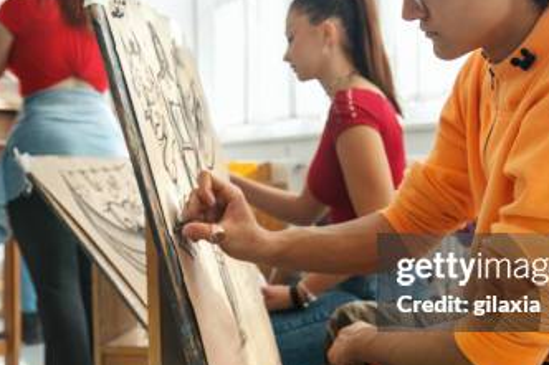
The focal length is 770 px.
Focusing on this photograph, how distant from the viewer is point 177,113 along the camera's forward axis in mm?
1047

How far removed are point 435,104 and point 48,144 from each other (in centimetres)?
196

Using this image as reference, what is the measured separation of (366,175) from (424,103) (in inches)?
89.2

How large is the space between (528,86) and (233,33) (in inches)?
198

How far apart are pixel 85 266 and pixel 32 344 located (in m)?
1.28

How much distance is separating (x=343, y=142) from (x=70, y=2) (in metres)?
1.05

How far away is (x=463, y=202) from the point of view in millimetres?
1043

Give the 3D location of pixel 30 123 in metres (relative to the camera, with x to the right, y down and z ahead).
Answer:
(-0.66, -0.16, 2.09)

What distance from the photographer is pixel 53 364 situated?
2027 millimetres

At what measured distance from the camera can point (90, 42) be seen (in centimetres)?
214

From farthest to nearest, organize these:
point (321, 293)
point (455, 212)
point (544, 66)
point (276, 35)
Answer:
1. point (276, 35)
2. point (321, 293)
3. point (455, 212)
4. point (544, 66)

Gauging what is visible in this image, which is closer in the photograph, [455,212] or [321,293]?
[455,212]

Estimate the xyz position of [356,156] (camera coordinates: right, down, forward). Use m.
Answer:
(0.15, -0.05, 1.40)

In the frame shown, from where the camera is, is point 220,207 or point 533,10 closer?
point 533,10

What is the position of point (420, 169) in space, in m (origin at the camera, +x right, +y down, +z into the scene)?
(0.20, -0.02, 1.05)

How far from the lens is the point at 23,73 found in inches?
83.7

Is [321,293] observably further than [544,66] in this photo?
Yes

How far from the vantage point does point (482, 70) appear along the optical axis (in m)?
0.93

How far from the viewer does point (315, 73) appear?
1.65m

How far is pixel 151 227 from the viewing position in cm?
80

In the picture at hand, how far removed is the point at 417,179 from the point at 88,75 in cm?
134

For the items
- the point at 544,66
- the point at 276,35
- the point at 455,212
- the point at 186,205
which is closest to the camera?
the point at 544,66

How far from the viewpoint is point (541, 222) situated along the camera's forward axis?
2.07 feet
